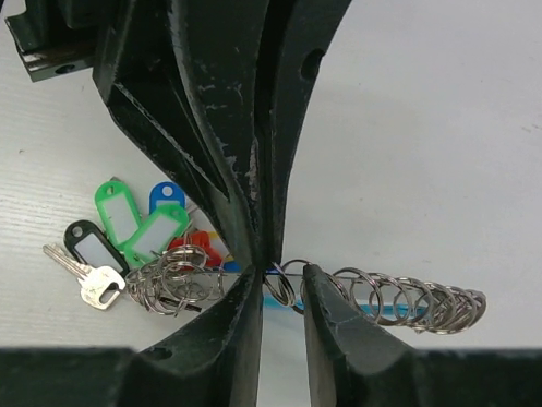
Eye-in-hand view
the depth at pixel [440, 157]?
35.8 cm.
Give the depth of pixel [524, 331] relative to the camera.
That's 32.8 cm.
distance camera pixel [73, 76]
Roughly 29.4 cm.
How far from the camera would you say pixel [421, 175] is?
Looks like 34.7 cm.
what is distance of pixel [444, 265] to the camera
Estimated at 32.6 cm.
So how far away from us is pixel [151, 21] in this picture?
I'd estimate 9.8 cm.
Give me the depth of pixel [457, 157].
Looks like 36.3 cm.
